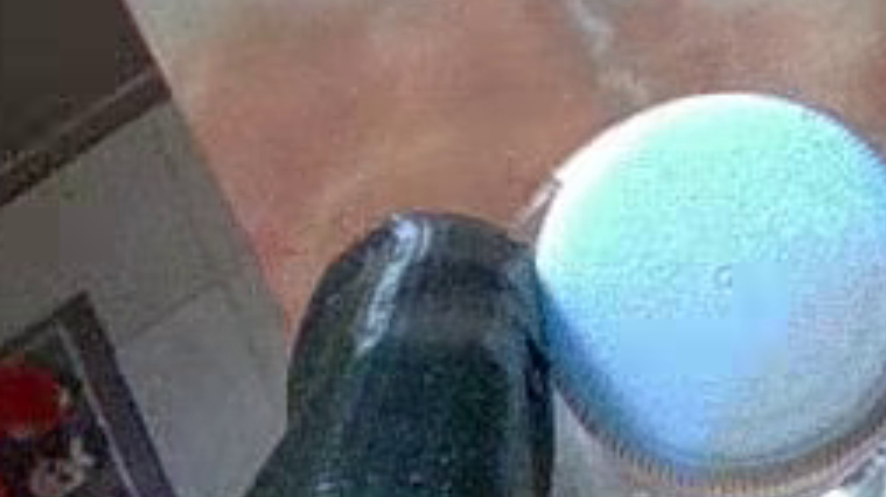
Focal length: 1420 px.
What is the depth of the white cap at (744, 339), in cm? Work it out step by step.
Actual size ≈ 2.7 cm
Endpoints: (704, 95), (768, 479)
Size in pixels = √((768 − 704)² + (479 − 95)²) = 389 px
Depth = focal length × actual size / size in pixels = 1420 × 2.7 / 389 = 9.9 cm
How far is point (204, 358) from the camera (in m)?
1.08
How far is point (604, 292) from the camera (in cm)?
9.7
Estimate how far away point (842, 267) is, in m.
0.10
